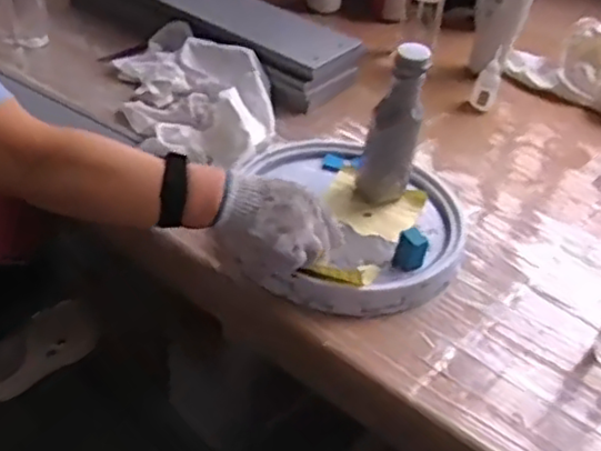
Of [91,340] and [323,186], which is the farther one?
[91,340]

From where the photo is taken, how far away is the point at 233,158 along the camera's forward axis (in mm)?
1041

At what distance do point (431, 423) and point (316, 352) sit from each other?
0.145 metres

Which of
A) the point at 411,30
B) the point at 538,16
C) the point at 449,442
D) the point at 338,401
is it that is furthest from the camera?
the point at 538,16

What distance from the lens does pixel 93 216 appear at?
0.793 meters

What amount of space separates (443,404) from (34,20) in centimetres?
98.0

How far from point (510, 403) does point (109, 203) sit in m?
0.477

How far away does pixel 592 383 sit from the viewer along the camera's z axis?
830 millimetres

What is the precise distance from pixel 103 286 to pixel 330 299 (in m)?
0.869

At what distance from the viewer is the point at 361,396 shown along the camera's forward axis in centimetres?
81.3

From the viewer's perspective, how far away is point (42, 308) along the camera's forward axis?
1.383 metres

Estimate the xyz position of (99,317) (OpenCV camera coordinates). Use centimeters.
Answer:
(-45.6, 20.7, 160.5)

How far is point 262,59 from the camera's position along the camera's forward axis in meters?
1.226

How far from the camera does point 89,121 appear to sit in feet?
3.513

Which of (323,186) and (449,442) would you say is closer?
(449,442)

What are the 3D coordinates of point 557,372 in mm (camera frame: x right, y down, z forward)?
(281, 166, 841)

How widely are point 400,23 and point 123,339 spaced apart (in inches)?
33.68

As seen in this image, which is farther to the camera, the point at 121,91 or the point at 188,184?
the point at 121,91

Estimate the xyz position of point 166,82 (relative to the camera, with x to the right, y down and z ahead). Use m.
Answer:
(-0.221, -0.229, 1.203)

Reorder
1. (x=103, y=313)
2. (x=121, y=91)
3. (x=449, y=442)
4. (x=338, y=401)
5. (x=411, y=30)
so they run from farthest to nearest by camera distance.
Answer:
(x=103, y=313) → (x=411, y=30) → (x=121, y=91) → (x=338, y=401) → (x=449, y=442)

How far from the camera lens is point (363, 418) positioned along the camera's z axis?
0.837 meters

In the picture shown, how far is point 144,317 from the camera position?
5.166 ft

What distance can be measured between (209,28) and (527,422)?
847 mm
